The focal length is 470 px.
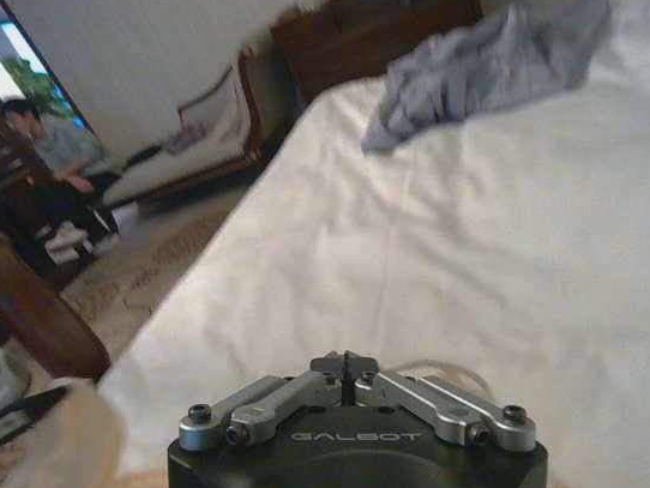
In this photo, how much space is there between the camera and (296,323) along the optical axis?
21.90 inches

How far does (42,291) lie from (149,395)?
0.33 m

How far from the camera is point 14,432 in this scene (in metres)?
0.27

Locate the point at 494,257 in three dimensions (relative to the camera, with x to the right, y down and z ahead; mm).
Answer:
(185, 14, 513)

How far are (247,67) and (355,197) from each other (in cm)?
232.2

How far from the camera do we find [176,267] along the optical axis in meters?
2.67

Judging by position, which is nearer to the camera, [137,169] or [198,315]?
[198,315]

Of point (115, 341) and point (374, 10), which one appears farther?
point (374, 10)

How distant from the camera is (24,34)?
386.2 cm

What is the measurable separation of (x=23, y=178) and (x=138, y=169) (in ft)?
2.65

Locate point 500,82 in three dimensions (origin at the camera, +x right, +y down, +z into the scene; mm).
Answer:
(323, -298, 870)

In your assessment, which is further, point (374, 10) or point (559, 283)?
point (374, 10)

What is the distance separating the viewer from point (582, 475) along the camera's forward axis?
0.957 feet

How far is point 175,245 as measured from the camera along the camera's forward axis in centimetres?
304.7

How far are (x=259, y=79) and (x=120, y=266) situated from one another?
1.54 m

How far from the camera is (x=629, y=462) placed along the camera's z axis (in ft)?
0.94

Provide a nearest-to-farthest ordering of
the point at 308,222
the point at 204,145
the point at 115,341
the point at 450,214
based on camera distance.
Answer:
the point at 450,214, the point at 308,222, the point at 115,341, the point at 204,145

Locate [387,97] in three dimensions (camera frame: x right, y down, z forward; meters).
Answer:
(0.133, -0.310, 1.002)

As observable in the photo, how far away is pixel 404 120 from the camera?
904mm

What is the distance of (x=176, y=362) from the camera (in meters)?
0.60

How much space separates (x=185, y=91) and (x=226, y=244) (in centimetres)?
333.9

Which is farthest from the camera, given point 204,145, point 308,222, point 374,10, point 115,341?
point 204,145

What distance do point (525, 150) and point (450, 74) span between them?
0.28 meters
